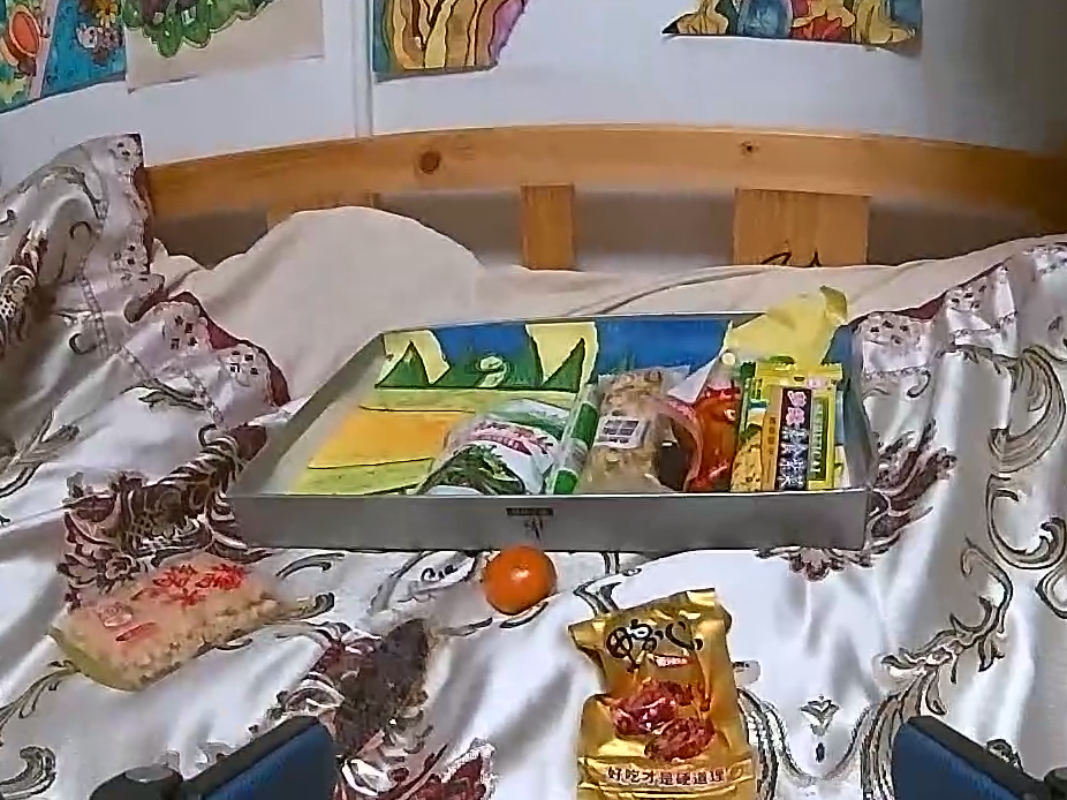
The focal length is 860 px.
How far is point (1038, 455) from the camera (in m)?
0.435
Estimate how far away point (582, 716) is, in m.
0.308
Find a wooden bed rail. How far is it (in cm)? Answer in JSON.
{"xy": [806, 191], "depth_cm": 69.6}
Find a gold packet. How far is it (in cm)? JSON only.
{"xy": [664, 748], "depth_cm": 30.3}
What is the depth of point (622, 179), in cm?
71.2
